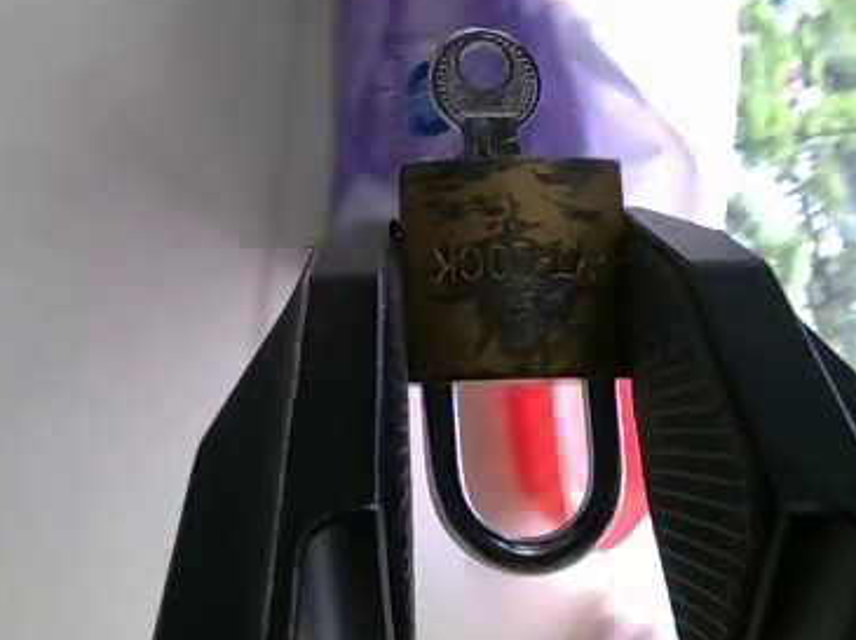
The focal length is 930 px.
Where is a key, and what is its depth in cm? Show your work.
Position in the image: (484, 97)
Edge pixels: (430, 92), (540, 92)
Apparent size = 540 − 430 = 110 px
Physical size ≈ 1.3 cm
Distance from the camera = focal length × physical size / apparent size = 930 × 1.3 / 110 = 11.0 cm
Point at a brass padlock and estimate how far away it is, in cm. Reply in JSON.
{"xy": [507, 263], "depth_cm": 9.5}
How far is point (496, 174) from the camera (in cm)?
9.7
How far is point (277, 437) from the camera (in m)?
0.07
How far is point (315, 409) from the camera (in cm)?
6.7
